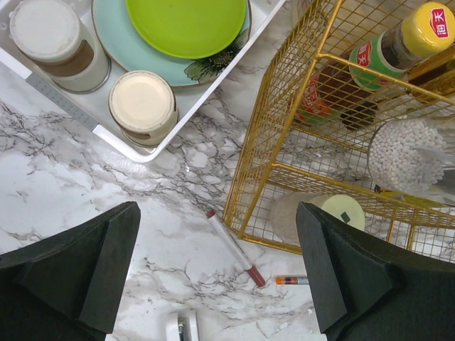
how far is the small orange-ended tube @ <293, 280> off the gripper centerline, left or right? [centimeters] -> 9.4 centimeters right
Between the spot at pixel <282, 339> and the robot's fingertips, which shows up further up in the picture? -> the robot's fingertips
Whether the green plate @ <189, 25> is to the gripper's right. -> no
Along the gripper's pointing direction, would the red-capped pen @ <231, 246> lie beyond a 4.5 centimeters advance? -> yes
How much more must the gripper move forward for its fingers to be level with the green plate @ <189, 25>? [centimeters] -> 30.4 centimeters
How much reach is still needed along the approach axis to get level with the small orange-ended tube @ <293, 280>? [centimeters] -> 5.1 centimeters
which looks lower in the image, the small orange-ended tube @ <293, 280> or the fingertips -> the small orange-ended tube @ <293, 280>
